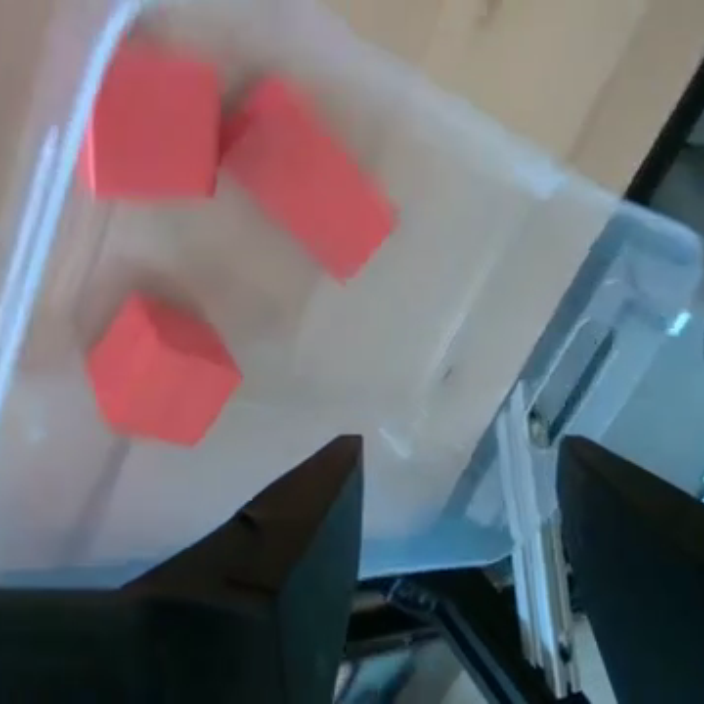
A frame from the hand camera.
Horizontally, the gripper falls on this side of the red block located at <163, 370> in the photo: right
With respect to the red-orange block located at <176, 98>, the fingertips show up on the right side of the frame.
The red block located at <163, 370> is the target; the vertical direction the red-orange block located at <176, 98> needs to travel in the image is down.
